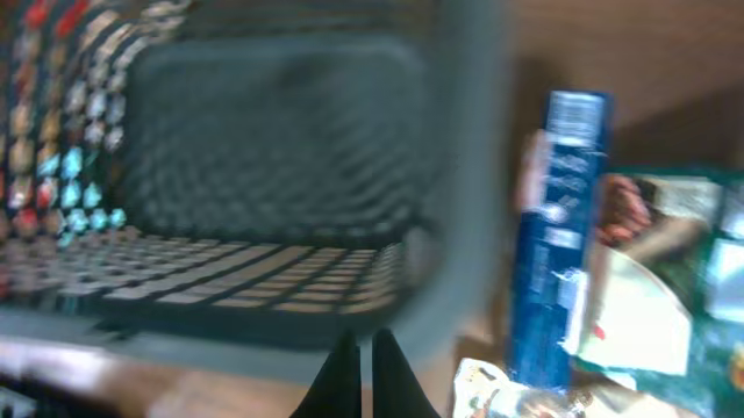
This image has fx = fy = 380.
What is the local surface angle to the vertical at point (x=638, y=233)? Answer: 53 degrees
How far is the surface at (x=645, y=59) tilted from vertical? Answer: 90 degrees
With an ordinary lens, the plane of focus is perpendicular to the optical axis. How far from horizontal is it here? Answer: 8 degrees
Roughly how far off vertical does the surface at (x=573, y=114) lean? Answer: 85 degrees
